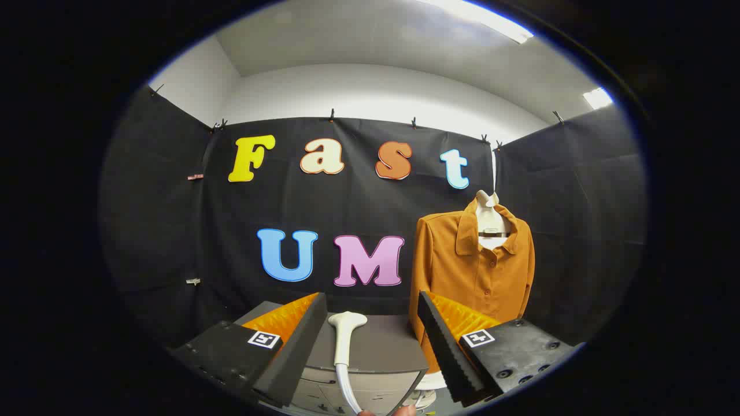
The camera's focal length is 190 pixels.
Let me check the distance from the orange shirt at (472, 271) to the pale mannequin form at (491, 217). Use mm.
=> 182 mm.
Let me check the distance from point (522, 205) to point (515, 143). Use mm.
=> 507 mm.
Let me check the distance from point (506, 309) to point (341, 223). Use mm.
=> 828 mm.
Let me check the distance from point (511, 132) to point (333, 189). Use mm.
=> 1661 mm.
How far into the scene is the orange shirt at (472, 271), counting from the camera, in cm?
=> 42.9 cm.
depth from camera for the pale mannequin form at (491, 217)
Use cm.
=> 46.3 cm.
